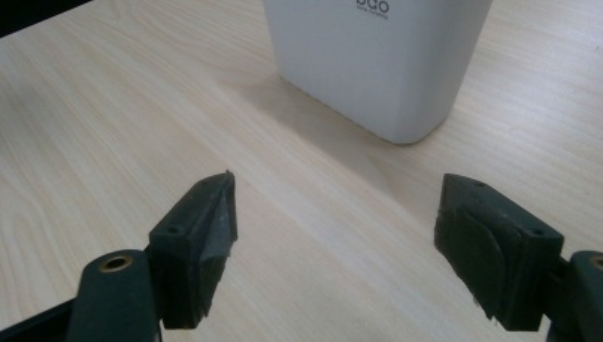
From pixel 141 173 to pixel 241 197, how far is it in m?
0.079

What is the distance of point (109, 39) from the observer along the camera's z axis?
1.150 ft

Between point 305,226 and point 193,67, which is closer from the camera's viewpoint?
point 305,226

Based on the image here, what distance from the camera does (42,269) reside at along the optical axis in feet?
0.644

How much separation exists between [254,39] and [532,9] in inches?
10.88

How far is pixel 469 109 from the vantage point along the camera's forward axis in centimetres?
24.2

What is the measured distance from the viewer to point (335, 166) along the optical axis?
22.2cm

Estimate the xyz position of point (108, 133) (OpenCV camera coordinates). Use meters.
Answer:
(-0.155, -0.030, 0.261)

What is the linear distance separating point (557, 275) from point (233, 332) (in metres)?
0.146

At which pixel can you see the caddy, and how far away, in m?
(379, 60), 0.180 m

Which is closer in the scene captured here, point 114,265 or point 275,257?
point 114,265

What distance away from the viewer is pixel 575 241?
0.578 ft

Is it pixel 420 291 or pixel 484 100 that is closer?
pixel 420 291

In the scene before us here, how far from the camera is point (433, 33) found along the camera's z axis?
0.154 metres

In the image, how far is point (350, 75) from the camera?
0.680 ft

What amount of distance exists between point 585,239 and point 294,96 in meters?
0.212

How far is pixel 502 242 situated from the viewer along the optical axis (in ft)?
0.238

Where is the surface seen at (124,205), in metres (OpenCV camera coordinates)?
(-0.119, 0.023, 0.218)
